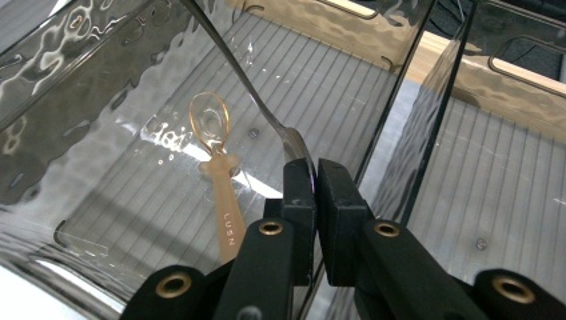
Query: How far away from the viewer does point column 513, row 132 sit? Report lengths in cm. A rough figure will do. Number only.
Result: 23
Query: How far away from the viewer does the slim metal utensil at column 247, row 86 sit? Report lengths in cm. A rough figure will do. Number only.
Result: 24
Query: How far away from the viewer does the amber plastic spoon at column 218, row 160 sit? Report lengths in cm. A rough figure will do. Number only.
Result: 21
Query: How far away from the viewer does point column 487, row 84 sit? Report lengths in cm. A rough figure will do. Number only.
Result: 23
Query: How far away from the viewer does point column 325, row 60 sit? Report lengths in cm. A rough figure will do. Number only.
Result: 26
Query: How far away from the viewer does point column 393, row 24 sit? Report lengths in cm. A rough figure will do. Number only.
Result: 23
